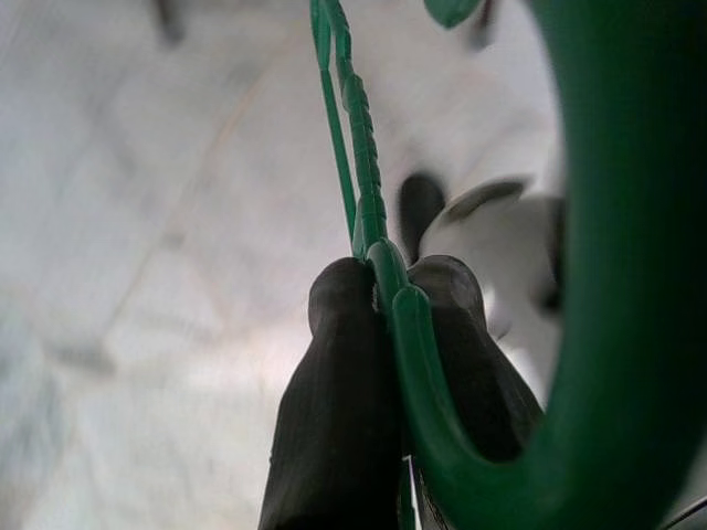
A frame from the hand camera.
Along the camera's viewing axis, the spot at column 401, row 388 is 65 mm out.
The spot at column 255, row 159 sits 587 mm from the camera.
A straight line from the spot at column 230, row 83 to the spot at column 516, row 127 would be 369 mm long.
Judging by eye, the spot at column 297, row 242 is 604 mm from the camera.
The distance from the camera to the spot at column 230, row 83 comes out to 570 mm.
